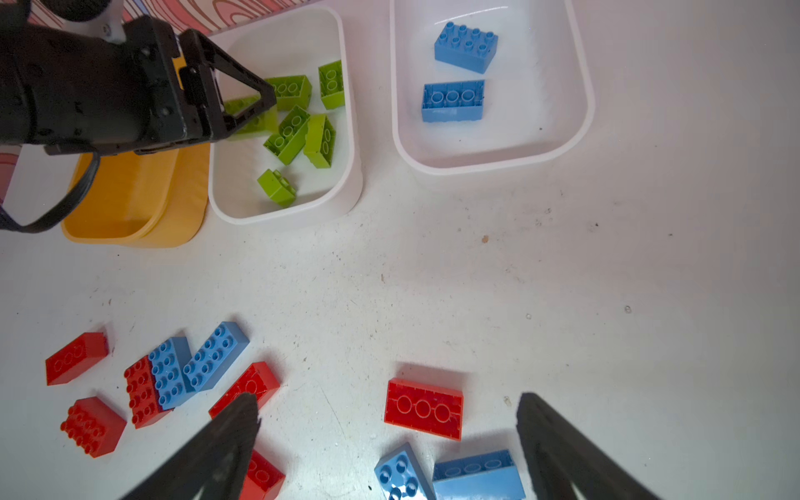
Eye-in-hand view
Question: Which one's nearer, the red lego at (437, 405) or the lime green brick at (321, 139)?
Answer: The red lego.

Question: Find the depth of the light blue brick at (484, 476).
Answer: 20.7 cm.

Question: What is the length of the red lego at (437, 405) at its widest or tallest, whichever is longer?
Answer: 6.4 cm.

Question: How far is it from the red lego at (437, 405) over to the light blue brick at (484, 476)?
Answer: 5.4 cm.

